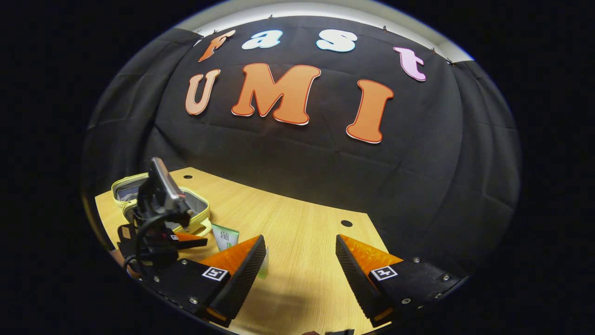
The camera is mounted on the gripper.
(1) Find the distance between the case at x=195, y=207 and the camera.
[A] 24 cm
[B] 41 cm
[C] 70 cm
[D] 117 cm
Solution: B
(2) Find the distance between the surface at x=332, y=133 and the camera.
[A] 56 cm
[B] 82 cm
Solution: A
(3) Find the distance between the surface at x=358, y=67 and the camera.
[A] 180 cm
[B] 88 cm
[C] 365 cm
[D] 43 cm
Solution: D
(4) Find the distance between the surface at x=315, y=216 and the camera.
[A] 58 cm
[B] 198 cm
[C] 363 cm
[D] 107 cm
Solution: A
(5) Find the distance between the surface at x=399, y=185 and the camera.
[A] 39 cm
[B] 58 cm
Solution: B
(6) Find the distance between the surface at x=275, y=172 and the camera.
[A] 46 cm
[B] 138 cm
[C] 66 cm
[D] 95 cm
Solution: C
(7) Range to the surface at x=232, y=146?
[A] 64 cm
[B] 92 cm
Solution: A
